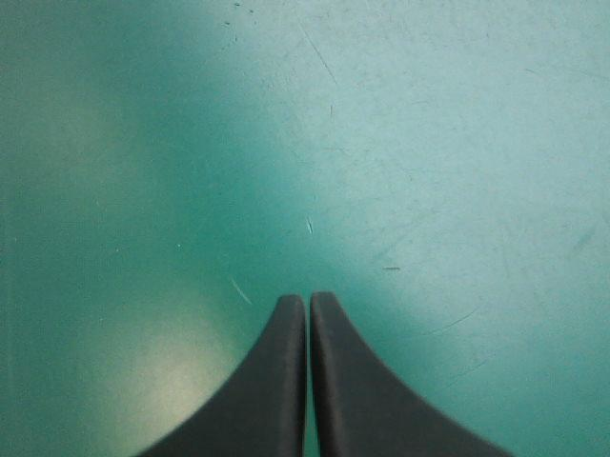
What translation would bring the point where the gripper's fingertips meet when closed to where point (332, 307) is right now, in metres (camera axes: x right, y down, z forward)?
(0.005, -0.008, -0.013)

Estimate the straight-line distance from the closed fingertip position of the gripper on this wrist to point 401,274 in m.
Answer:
0.151

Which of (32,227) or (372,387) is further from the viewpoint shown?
(32,227)

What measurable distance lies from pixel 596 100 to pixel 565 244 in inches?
3.21

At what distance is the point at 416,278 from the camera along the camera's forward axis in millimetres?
260

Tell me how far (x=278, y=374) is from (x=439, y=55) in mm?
243

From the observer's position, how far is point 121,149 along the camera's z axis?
0.296 metres

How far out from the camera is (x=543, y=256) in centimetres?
25.2

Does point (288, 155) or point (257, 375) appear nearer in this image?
point (257, 375)

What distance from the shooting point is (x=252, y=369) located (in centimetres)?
8.2

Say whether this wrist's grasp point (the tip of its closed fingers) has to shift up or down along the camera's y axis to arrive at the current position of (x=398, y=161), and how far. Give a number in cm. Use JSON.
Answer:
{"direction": "up", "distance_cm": 5.7}

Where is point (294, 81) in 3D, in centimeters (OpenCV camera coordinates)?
(-0.4, -7.6, 28.7)

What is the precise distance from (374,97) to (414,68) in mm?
29

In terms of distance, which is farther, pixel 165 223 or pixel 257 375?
pixel 165 223

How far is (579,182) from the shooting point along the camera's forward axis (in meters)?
0.256

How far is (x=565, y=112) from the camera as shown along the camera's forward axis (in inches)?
10.32

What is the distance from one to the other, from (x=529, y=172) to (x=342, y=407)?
22.9cm

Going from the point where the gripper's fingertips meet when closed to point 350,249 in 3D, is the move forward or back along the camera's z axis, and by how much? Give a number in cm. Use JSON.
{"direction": "forward", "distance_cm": 14.7}

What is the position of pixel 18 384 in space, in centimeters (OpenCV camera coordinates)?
(-16.8, 10.7, 28.3)

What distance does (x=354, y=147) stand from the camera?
276 millimetres

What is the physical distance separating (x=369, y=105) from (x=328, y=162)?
4.2 cm

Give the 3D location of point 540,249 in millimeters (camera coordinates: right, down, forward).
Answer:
(127, 24, 253)

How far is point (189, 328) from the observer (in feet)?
0.896

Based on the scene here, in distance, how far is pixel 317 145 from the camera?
0.279 m

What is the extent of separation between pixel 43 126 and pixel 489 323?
0.965 ft
